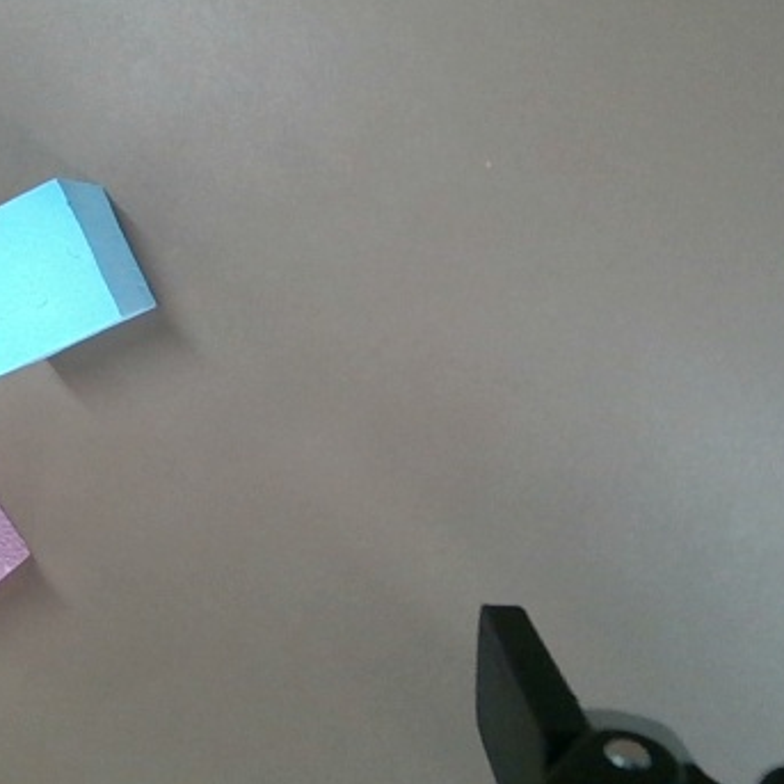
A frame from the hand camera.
- What's the horizontal direction, as seen in this image, that the light blue block at (x=40, y=275) should be moved to line up with the gripper?
- Right.
- Would advancing the gripper 40 cm along its pointing direction carry the fingertips beyond the point level with the light blue block at (x=40, y=275)? Write 1 for yes and 0 for no.
- 1
